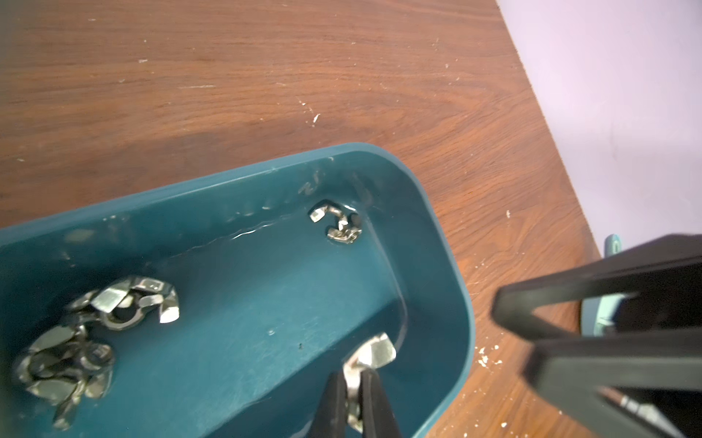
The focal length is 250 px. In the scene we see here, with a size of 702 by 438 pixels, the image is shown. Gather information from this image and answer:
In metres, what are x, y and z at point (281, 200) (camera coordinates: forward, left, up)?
(0.167, 0.047, 0.023)

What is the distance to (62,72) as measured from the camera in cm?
14.9

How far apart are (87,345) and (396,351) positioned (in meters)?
0.195

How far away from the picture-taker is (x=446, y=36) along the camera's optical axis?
35.4 cm

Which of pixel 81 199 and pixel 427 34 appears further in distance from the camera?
pixel 427 34

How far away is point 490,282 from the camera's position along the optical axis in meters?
0.295

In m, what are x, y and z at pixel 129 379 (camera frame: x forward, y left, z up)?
(0.133, 0.121, -0.071)

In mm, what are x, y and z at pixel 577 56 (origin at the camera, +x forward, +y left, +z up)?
(415, -380, 288)

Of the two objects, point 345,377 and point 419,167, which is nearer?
point 345,377

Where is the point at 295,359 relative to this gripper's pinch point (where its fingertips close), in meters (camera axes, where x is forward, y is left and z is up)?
(0.079, 0.039, -0.030)

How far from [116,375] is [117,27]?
20.7 cm

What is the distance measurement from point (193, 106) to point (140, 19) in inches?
2.54

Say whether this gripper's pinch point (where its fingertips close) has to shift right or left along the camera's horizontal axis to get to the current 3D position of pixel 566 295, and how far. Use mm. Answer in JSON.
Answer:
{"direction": "right", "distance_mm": 81}

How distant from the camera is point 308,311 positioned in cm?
18.5

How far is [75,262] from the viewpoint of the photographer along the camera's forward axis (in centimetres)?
10.6

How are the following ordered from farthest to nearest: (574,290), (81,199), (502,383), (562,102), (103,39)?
(562,102), (502,383), (103,39), (81,199), (574,290)

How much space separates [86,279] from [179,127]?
0.345ft

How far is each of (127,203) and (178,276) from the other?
0.220 ft

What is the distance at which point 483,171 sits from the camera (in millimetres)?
333

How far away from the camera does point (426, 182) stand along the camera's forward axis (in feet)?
0.911

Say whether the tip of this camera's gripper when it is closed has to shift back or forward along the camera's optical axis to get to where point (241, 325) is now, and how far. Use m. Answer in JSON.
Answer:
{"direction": "forward", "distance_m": 0.067}

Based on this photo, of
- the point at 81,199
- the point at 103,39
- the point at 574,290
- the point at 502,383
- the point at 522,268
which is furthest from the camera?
the point at 522,268

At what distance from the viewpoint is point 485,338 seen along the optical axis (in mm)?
273

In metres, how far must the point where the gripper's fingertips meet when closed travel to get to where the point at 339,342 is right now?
0.099

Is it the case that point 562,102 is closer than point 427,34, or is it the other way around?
point 427,34

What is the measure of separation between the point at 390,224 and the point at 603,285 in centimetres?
13.7

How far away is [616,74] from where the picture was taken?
389mm
